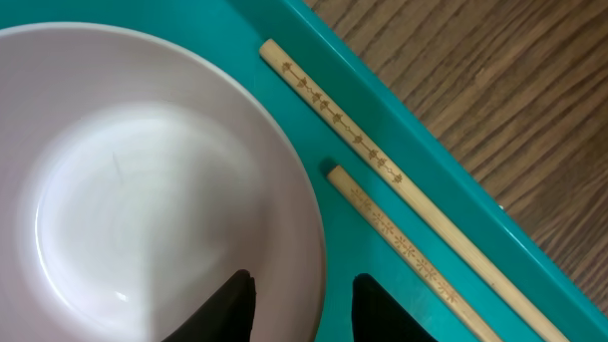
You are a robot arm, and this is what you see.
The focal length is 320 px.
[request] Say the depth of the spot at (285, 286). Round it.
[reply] 4 inches
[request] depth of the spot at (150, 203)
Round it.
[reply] 5 inches
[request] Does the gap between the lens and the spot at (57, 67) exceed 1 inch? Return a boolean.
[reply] True
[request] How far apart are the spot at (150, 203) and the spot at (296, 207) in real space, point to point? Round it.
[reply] 2 inches
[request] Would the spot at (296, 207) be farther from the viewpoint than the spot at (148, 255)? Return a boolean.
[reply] False
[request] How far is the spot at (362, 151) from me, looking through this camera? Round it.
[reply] 5 inches
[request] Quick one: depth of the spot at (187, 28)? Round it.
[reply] 5 inches
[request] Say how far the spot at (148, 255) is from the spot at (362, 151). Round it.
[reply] 4 inches
